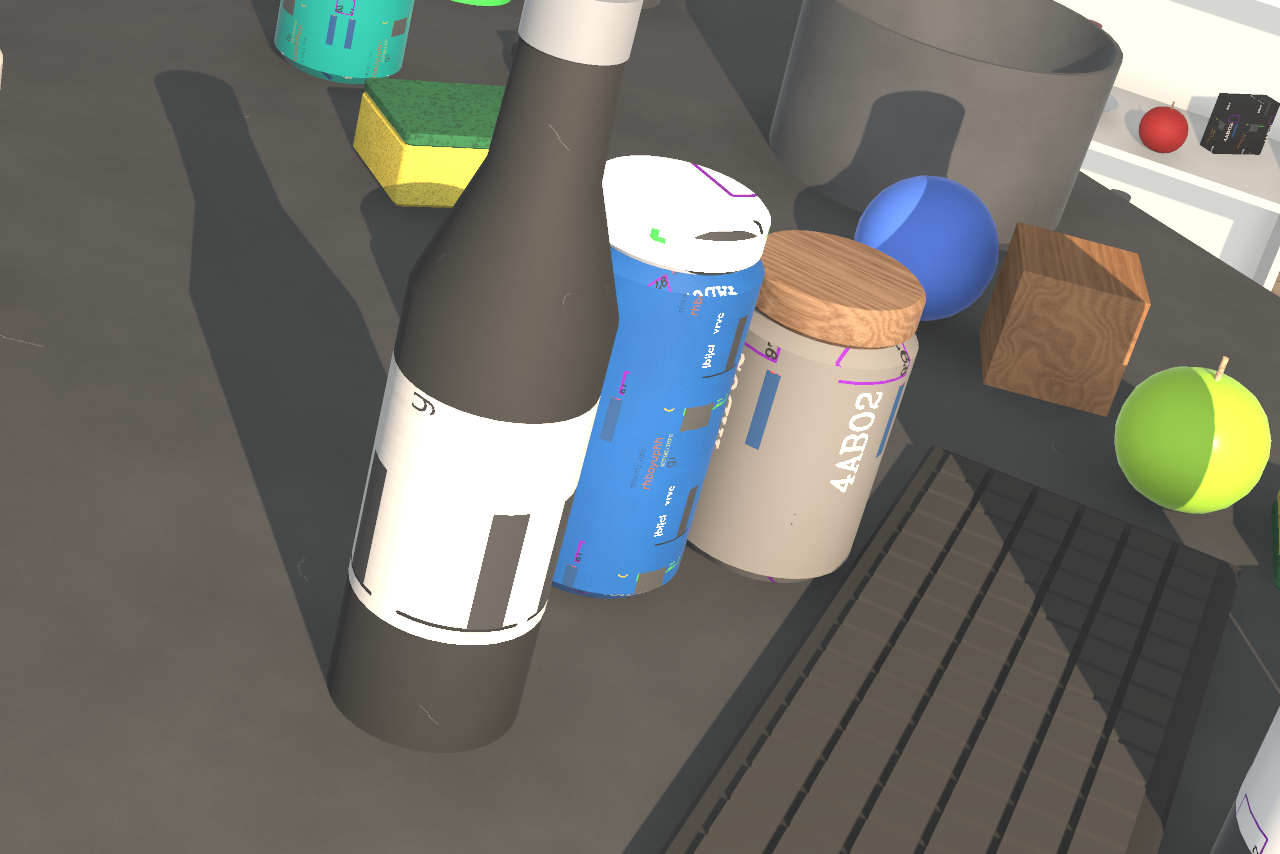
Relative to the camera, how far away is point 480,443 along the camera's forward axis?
22.97 inches

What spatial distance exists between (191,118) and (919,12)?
432mm

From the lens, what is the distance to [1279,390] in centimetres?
102.7

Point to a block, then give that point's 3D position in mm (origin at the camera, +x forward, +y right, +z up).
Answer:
(1063,319), at (934, 185, 47)

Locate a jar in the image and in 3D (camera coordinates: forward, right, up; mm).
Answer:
(808, 408), at (723, 57, 6)

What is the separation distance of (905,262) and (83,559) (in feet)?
1.388

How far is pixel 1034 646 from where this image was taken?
0.735 metres

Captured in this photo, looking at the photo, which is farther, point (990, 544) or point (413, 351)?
point (990, 544)

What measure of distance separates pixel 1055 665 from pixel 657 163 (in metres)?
0.218

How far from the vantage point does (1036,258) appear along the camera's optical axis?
3.091 feet

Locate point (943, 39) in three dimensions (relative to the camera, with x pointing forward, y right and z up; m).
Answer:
(1.214, 0.173, 0.221)

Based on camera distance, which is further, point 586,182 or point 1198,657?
point 1198,657

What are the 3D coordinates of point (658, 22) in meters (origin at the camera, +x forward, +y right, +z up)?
(1.295, 0.011, 0.245)

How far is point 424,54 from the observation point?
1150mm

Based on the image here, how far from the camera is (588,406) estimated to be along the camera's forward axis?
596 mm

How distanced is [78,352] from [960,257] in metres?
0.392

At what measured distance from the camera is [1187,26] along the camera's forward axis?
2.925 m

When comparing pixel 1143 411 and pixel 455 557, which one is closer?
pixel 455 557

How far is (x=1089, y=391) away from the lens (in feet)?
3.113
